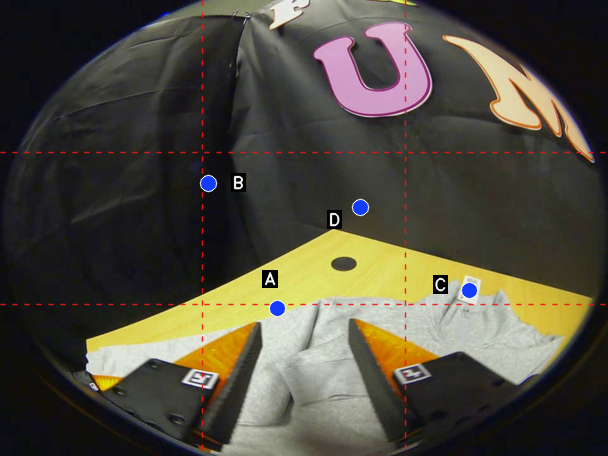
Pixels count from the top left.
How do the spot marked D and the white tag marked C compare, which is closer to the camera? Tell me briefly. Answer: Should be the white tag marked C.
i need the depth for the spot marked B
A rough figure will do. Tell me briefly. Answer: 66 cm.
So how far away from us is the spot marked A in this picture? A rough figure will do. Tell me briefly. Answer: Maybe 30 cm.
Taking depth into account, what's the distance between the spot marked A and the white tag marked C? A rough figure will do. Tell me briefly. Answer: Straight line: 34 cm.
